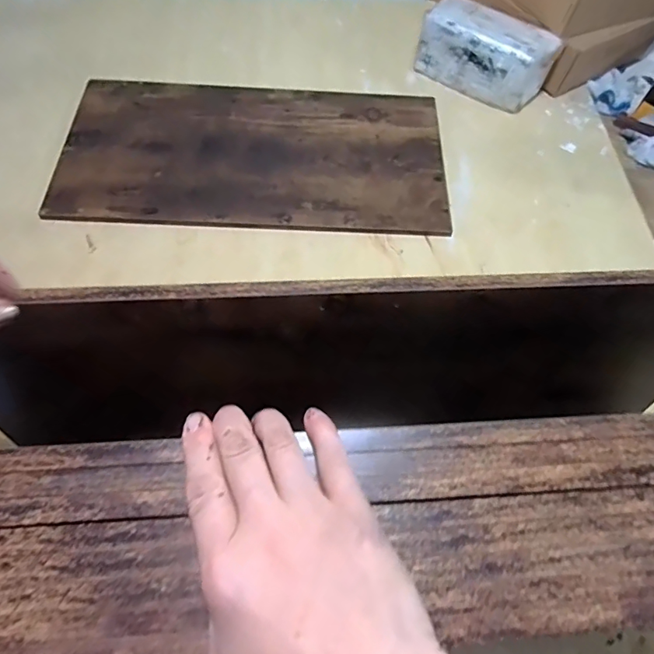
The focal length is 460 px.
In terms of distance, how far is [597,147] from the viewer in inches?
30.37

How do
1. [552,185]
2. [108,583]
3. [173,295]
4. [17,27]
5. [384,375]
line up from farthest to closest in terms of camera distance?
[17,27]
[552,185]
[384,375]
[173,295]
[108,583]

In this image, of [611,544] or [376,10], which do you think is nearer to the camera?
[611,544]

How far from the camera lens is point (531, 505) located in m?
0.237

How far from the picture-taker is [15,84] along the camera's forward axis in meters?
0.776

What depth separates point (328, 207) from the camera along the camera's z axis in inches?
26.67

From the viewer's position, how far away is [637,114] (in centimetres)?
81.6

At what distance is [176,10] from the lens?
89.7 centimetres

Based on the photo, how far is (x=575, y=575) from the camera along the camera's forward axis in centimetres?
22.4

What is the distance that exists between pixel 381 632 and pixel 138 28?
3.346ft

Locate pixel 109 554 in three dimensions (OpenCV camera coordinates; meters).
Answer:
(-0.103, 0.108, 0.219)

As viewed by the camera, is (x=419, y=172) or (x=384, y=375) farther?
(x=419, y=172)

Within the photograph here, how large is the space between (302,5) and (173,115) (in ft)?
1.136

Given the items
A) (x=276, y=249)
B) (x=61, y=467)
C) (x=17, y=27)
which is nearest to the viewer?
(x=61, y=467)

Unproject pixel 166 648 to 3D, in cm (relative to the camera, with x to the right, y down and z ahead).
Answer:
(-7.1, 14.1, 20.3)

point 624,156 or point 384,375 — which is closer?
point 384,375

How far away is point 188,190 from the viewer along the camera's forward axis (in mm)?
693

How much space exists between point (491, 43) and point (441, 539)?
0.775m

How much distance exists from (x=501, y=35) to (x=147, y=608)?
860mm

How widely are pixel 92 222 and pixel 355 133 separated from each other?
17.07 inches

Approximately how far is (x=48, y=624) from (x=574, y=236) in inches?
31.05

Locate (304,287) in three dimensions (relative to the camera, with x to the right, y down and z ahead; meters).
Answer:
(-0.015, -0.026, 0.295)

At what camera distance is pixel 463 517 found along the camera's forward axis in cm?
23.3
